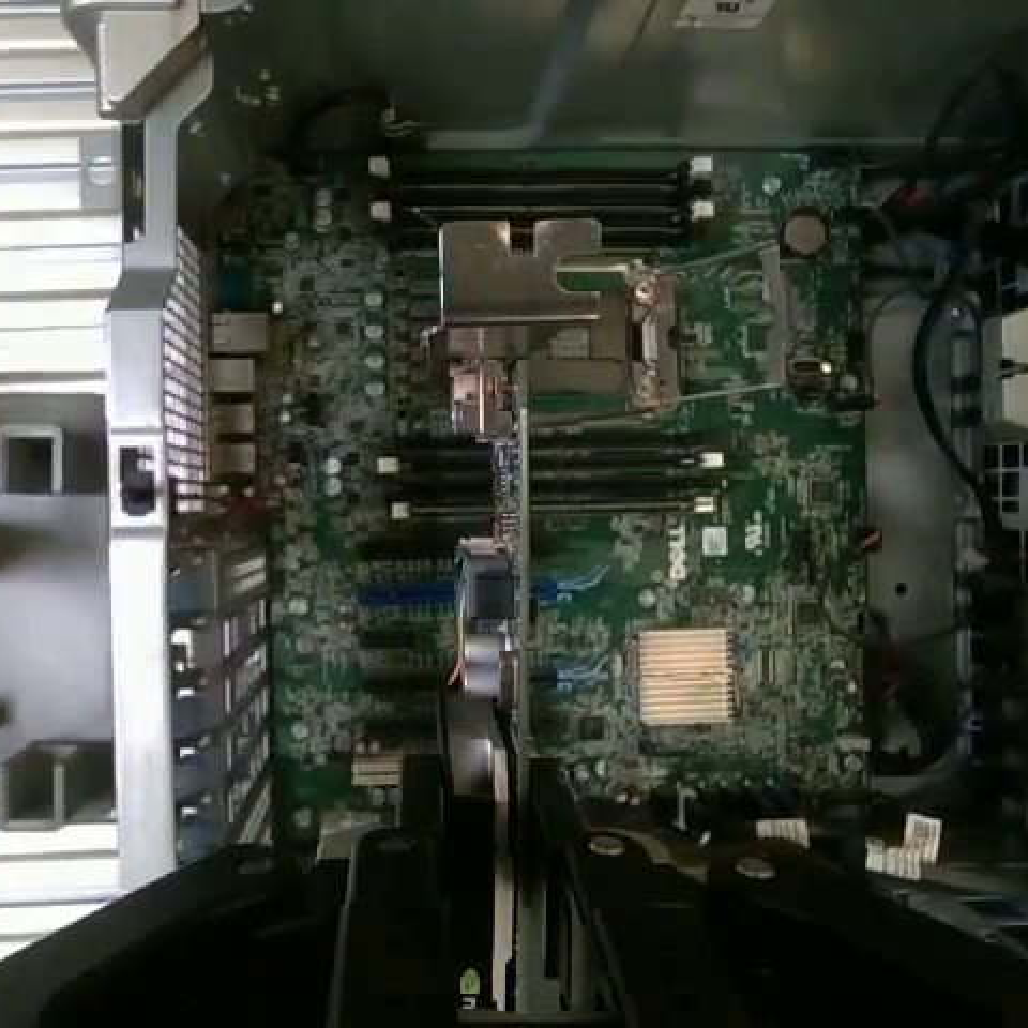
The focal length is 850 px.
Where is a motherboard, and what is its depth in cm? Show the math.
Position in the image: (699, 536)
Edges: (252, 507), (862, 452)
Span in the image = sqrt((862 - 252)^2 + (507 - 452)^2) = 612 px
Actual span: about 28.8 cm
Distance from the camera = focal length * actual span / span in the image = 850 * 28.8 / 612 = 40.0 cm
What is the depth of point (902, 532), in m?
0.409
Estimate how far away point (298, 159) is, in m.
0.390
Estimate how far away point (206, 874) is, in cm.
9.7
